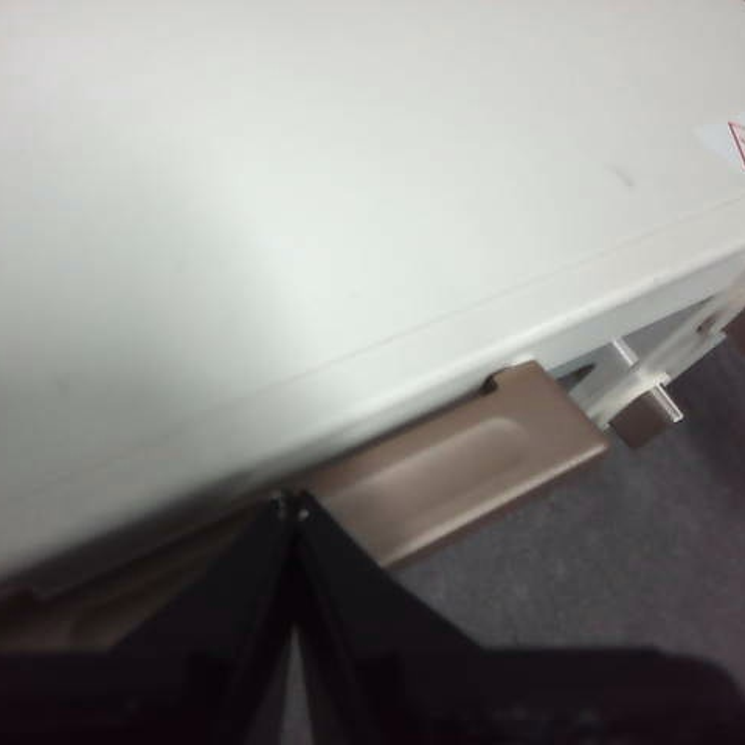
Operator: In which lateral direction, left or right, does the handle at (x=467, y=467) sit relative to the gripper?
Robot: right
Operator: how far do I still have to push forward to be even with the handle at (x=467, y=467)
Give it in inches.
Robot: roughly 1.2 in
